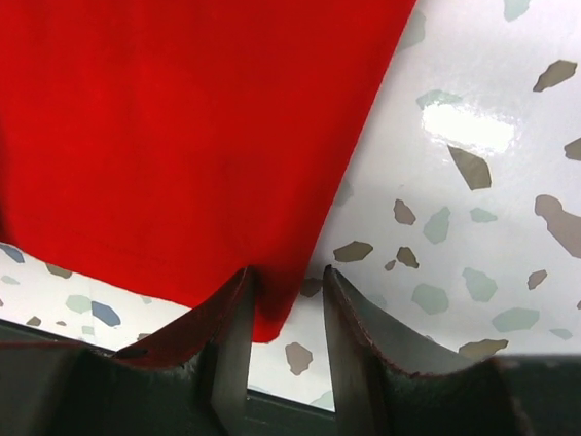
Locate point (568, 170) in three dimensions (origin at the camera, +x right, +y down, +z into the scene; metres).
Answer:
(0.081, -0.014, 0.117)

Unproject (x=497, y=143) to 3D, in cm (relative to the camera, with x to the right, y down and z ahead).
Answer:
(6.0, -2.1, 11.6)

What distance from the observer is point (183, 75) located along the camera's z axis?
11.9cm

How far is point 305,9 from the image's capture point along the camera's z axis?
0.105 metres

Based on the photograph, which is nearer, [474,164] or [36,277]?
[474,164]

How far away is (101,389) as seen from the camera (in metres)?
0.036

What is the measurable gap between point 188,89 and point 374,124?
0.056 m

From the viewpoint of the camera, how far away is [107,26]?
116 millimetres

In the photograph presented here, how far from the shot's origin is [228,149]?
0.128 m

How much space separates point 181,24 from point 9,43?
0.182 feet

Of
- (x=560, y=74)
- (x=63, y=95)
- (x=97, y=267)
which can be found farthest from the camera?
(x=97, y=267)

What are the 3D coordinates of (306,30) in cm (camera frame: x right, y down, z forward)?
(0.4, -4.9, 10.7)

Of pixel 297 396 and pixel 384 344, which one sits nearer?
pixel 384 344

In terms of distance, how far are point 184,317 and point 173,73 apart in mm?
70

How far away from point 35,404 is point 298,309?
13.4 cm

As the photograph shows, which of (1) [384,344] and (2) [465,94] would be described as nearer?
(1) [384,344]

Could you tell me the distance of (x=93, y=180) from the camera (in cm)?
14.0

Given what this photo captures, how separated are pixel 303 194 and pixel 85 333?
0.135 metres

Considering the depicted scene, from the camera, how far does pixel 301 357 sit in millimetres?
175

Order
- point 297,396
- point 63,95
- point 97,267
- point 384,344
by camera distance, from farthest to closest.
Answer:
1. point 297,396
2. point 97,267
3. point 63,95
4. point 384,344

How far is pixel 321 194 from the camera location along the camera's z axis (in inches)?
5.12

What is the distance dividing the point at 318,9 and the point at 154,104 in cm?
5.5

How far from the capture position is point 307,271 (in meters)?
0.151
